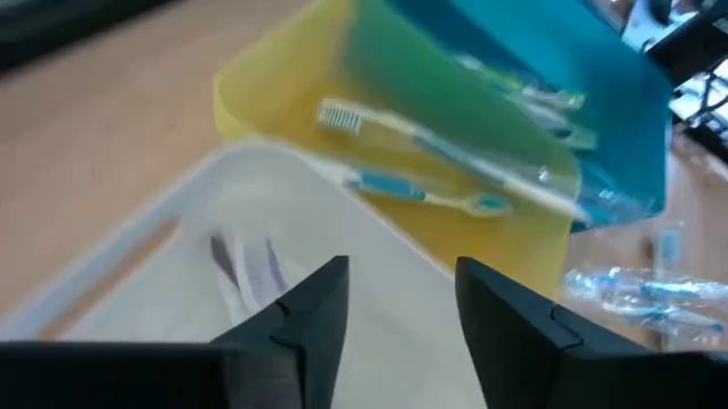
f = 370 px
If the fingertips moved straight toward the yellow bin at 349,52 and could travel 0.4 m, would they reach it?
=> yep
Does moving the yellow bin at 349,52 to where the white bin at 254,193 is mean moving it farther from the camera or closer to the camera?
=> closer
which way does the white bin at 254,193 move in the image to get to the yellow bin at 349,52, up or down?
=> up
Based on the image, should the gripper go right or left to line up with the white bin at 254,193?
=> left
